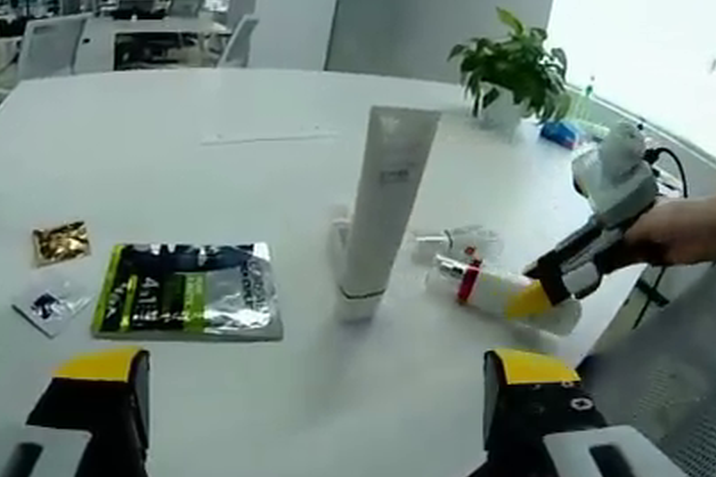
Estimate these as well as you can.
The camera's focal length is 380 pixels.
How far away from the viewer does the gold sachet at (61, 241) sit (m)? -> 0.328
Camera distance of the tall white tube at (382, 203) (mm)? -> 262
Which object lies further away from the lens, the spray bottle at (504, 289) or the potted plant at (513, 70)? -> potted plant
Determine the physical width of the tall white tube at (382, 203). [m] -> 0.044
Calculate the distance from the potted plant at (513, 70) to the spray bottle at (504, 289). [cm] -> 81.9
